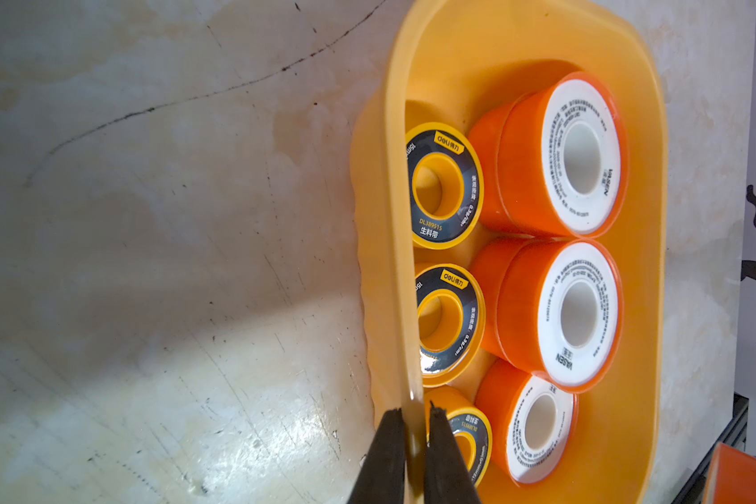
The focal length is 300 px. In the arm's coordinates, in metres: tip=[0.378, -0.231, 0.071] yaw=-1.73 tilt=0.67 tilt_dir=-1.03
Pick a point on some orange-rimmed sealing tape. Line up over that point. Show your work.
Orange-rimmed sealing tape: at (467, 420)
Going straight down, the gripper lands at: (349, 365)
Error right in the image: about 0.056 m
Error up in the image: about -0.033 m
Image right, in the arm's axes = (cos(yaw), sin(yaw)) = (cos(-1.73), sin(-1.73)) = (-0.159, -0.987)
Image up, in the arm's axes = (-sin(yaw), cos(yaw)) = (0.987, -0.159)
Move = error right * image right + error up * image up = 0.056 * (-0.159, -0.987) + (-0.033) * (0.987, -0.159) = (-0.041, -0.050) m
Goal = tip + move = (0.378, -0.231) + (-0.041, -0.050) = (0.337, -0.281) m
Distance to move = sqrt((-0.041)^2 + (-0.050)^2) = 0.065 m
Lined up to begin with (within 0.02 m)? 0.065 >= 0.02, so no
